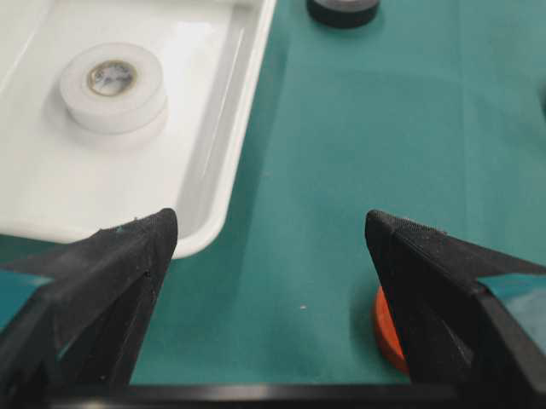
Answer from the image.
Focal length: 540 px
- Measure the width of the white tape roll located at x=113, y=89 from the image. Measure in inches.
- 2.9 in
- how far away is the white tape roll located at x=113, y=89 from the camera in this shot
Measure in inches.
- 16.0 in
